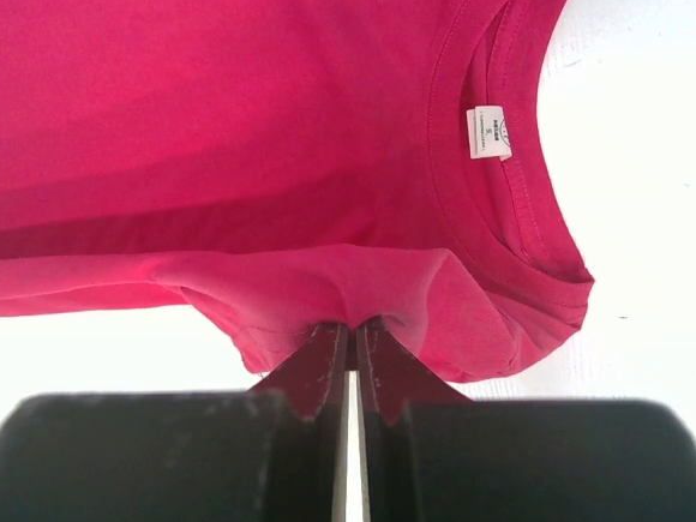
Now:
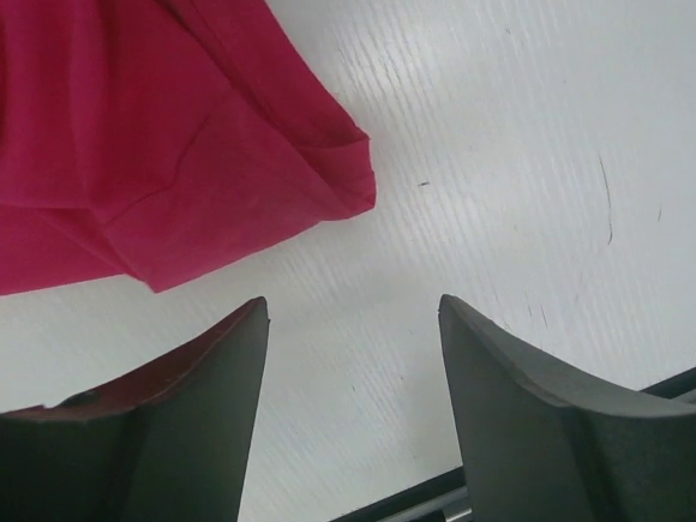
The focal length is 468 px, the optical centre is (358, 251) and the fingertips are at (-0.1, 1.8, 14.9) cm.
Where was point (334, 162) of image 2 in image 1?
[560, 293]
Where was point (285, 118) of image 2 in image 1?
[535, 251]
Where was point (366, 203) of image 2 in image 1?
[572, 328]
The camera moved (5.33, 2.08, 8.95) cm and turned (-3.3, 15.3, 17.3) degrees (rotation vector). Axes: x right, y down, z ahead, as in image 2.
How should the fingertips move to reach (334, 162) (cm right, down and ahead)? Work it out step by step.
Same point in image 1: (560, 293)
Lens distortion: small
Without the rotation = (560, 293) rotated by (3.3, -15.3, -17.3) degrees = (425, 225)
Parallax in x = 425 - 334 = 91 px
Pixels from centre = 425 - 358 = 67 px
Depth = (focal length * move right - pixels from centre * move ahead) / parallax = (468 * 5.33 - 67 * 8.95) / 91 = (2494.44 - 599.65) / 91 = 1894.79 / 91 = 20.8 cm
Right of the camera = (x - centre x) * depth / focal length = (334 - 358) * 20.8 / 468 = -1.1 cm
Down from the camera = (y - centre y) * depth / focal length = (162 - 251) * 20.8 / 468 = -4.0 cm
From the fingertips = (right, down, depth) - fingertips = (-1.1, -4.0, 20.8) - (-0.1, 1.8, 14.9) = (-1.0, -5.8, 5.9) cm
Is that point where the fingertips would close? no
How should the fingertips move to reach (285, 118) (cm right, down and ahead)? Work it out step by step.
Same point in image 1: (535, 251)
Lens distortion: small
Without the rotation = (535, 251) rotated by (3.3, -15.3, -17.3) degrees = (393, 193)
Parallax in x = 393 - 285 = 108 px
Pixels from centre = 393 - 358 = 35 px
Depth = (focal length * move right - pixels from centre * move ahead) / parallax = (468 * 5.33 - 35 * 8.95) / 108 = (2494.44 - 313.25) / 108 = 2181.19 / 108 = 20.2 cm
Right of the camera = (x - centre x) * depth / focal length = (285 - 358) * 20.2 / 468 = -3.2 cm
Down from the camera = (y - centre y) * depth / focal length = (118 - 251) * 20.2 / 468 = -5.7 cm
From the fingertips = (right, down, depth) - fingertips = (-3.2, -5.7, 20.2) - (-0.1, 1.8, 14.9) = (-3.1, -7.5, 5.3) cm
Is that point where the fingertips would close? no
